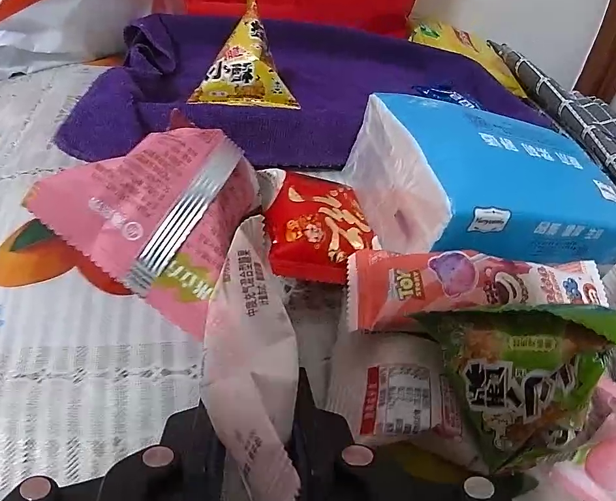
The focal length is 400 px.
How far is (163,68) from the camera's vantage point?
0.264m

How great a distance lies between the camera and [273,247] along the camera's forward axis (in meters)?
0.146

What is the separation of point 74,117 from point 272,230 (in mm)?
115

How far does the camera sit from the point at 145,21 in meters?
0.277

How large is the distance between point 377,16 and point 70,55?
0.954 feet

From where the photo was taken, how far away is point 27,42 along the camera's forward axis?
25.0 centimetres

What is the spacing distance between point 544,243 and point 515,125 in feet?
0.246

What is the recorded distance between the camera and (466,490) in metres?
0.063

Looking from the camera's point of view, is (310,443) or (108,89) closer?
(310,443)

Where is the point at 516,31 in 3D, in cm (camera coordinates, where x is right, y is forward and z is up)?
(33.2, 49.2, 33.8)

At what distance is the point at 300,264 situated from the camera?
0.144 m

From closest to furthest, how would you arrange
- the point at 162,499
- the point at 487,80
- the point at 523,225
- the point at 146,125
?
the point at 162,499 < the point at 523,225 < the point at 146,125 < the point at 487,80

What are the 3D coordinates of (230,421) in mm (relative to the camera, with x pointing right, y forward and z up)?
(-16, 79, -37)

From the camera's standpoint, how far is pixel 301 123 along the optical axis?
19.4cm

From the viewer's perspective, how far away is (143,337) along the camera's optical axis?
13.1 centimetres

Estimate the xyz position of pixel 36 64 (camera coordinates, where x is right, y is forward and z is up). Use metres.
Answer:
(-0.238, 0.275, 0.176)

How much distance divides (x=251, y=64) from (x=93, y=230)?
6.36 inches

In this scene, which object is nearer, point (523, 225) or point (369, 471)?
point (369, 471)

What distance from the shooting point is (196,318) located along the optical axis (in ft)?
0.413

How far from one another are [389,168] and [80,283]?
0.137m

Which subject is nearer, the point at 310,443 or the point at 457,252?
the point at 310,443

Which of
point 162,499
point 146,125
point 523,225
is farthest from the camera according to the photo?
point 146,125

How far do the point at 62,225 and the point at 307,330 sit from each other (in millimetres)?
94
